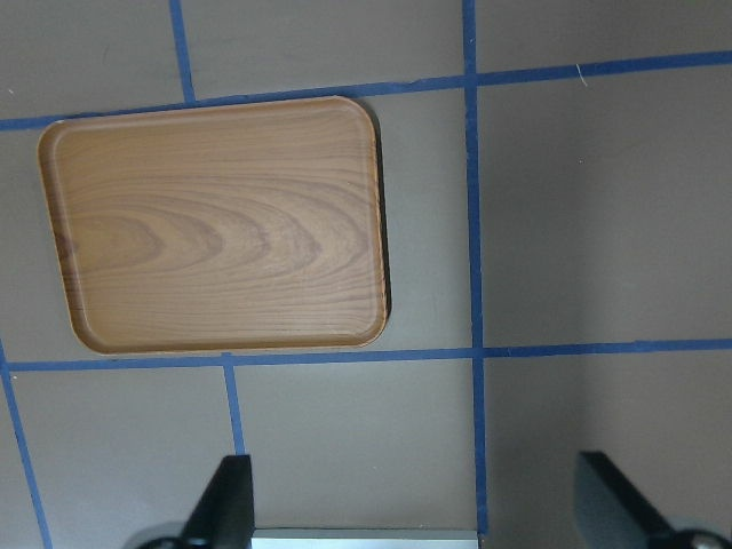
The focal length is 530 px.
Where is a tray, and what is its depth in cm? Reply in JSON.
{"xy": [220, 228], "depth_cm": 48.3}
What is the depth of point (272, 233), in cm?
47.8
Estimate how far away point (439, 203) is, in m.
0.46
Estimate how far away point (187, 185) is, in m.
0.48
